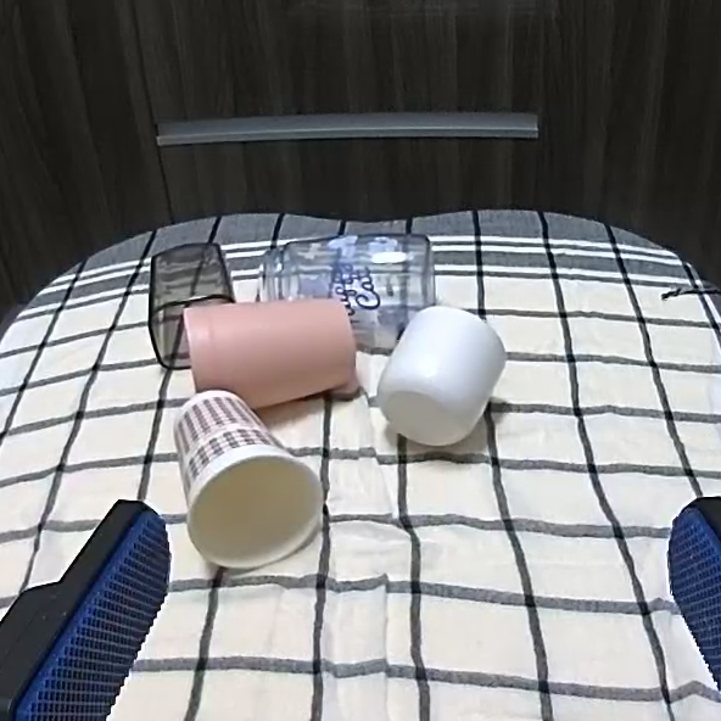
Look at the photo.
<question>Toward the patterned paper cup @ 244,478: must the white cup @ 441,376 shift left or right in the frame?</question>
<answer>left</answer>
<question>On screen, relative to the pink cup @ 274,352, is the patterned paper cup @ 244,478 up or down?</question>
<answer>down</answer>
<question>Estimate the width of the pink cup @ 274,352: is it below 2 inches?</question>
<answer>No.</answer>
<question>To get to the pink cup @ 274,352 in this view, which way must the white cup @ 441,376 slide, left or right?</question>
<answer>left</answer>
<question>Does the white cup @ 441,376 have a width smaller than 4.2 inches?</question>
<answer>Yes.</answer>
